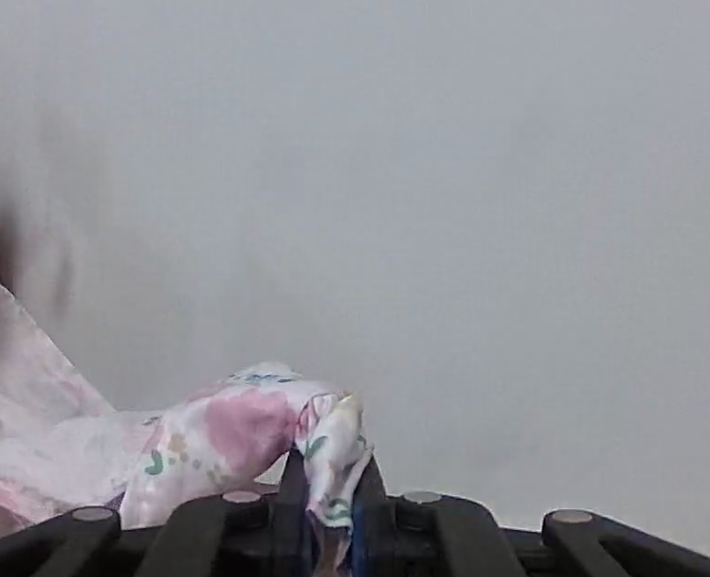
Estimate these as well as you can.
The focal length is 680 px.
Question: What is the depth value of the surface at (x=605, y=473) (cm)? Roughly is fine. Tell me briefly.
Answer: Approximately 46 cm.

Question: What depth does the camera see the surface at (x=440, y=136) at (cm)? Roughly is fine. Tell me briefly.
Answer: Close to 47 cm.

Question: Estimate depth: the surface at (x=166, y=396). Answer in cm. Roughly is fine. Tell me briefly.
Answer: It's 67 cm away.

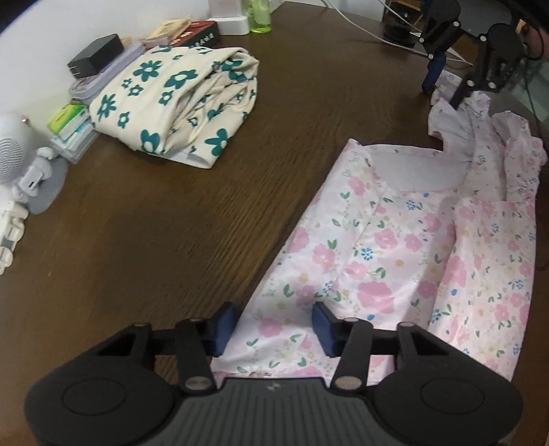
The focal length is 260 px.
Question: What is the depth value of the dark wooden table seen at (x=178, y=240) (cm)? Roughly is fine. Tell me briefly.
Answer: Approximately 19 cm.

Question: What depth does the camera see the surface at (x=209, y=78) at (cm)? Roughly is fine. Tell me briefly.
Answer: Close to 19 cm.

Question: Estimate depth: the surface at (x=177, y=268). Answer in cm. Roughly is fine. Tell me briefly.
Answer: It's 19 cm away.

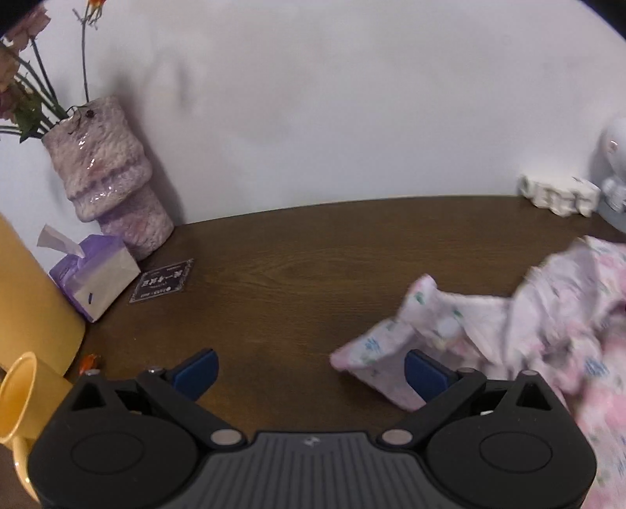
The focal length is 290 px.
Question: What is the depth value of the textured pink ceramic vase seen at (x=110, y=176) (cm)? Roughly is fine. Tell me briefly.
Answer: Approximately 29 cm.

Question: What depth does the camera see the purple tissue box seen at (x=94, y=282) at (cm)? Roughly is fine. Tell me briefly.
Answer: Close to 29 cm.

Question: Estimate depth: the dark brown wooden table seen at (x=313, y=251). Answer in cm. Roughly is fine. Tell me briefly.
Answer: It's 27 cm away.

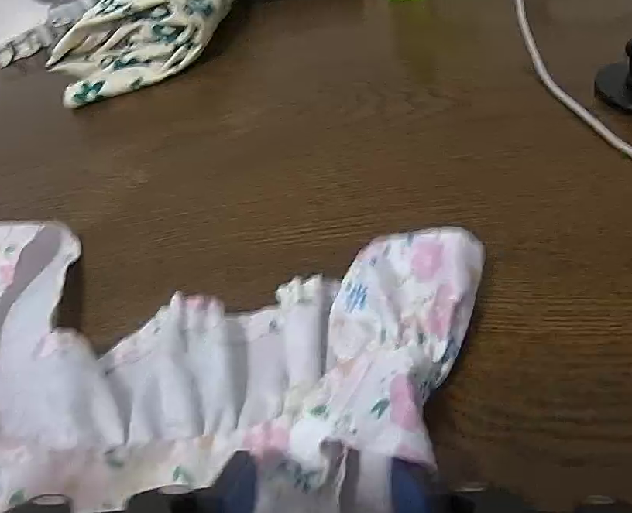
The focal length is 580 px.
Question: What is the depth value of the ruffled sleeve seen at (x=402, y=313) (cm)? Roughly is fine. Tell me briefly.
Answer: Approximately 19 cm.

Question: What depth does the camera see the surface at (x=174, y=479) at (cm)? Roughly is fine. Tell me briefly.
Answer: Close to 16 cm.

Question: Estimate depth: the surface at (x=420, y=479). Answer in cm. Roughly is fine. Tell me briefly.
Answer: It's 10 cm away.

